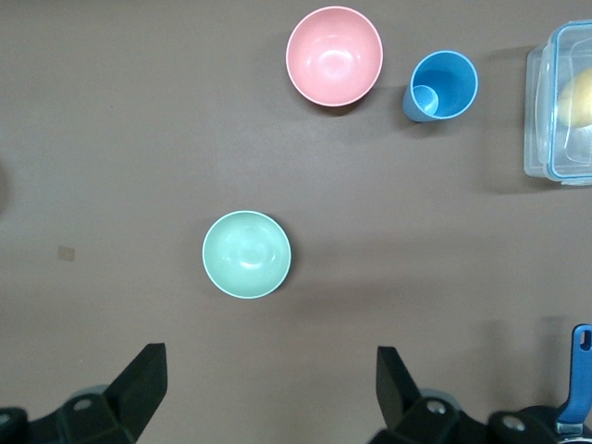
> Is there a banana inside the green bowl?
No, the green bowl is empty.
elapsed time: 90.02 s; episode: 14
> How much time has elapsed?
The elapsed time is 90.02 s.
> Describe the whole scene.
Several pieces of kitchenware sit spread out on a plain grey-brown surface, seen from above, including a pink bowl, a mint green bowl, a blue cup and a clear container with something pale yellow inside. Two black gripper fingers reach in from the bottom edge, and a blue handle shows at the lower right.
> How far into the scene is the pale green bowl at (247, 254), counting from the camera? Measure in centimeters.
58.9cm
> Depth estimate for pixel (526, 218), please. Measure in centimeters.
56.4cm
> What is the true 3D distance from pixel (68, 114) to the pale green bowl at (247, 254)? Measure in centimeters.
37.8cm
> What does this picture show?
It shows an overhead view of colourful bowls, a cup and a clear container on a plain surface, with a black gripper at the bottom edge.
